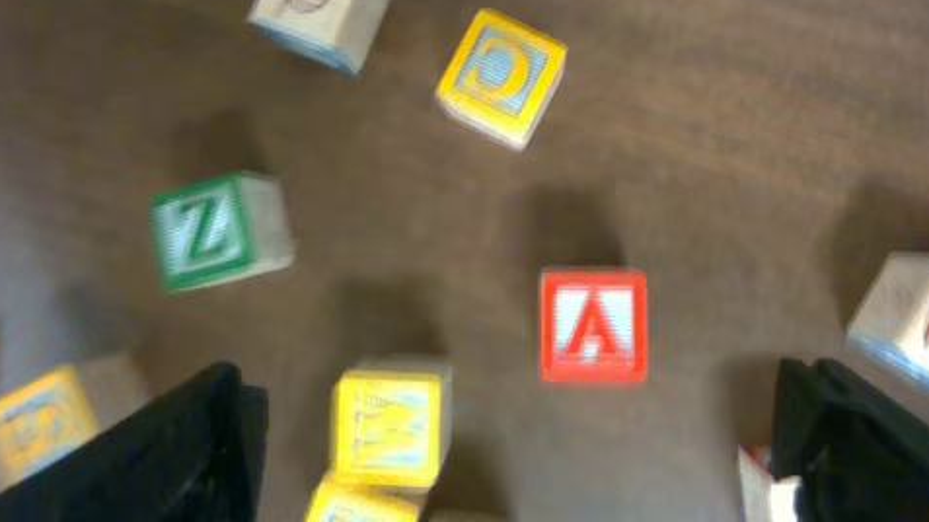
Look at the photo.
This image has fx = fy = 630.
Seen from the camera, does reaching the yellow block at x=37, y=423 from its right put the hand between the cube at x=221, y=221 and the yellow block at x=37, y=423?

yes

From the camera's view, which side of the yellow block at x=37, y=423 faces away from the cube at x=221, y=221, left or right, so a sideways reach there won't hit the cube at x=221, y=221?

left

